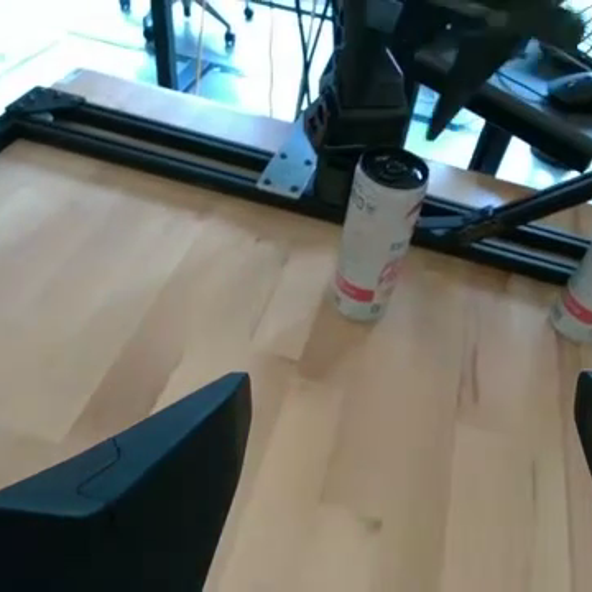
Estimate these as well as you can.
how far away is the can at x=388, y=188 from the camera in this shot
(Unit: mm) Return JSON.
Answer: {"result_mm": 393}
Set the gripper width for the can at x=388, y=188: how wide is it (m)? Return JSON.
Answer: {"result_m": 0.053}
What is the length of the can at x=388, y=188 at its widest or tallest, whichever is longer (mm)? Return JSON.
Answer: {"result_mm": 156}
